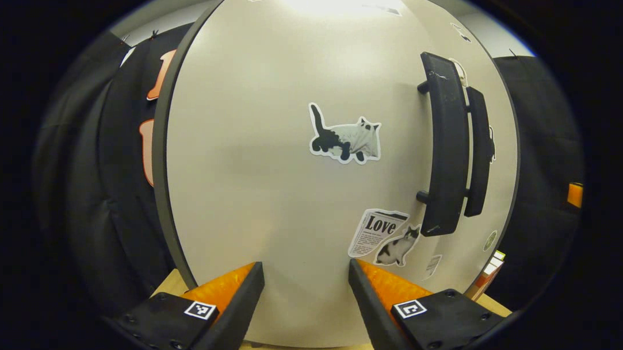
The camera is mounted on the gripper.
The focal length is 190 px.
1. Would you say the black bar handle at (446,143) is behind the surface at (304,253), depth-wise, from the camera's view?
No.
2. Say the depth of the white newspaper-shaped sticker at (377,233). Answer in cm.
14.3
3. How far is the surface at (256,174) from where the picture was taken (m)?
0.128
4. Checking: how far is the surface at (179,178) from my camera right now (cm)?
12.1
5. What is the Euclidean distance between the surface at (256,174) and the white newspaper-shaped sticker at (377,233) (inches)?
4.4
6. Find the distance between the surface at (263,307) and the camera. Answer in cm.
14.3
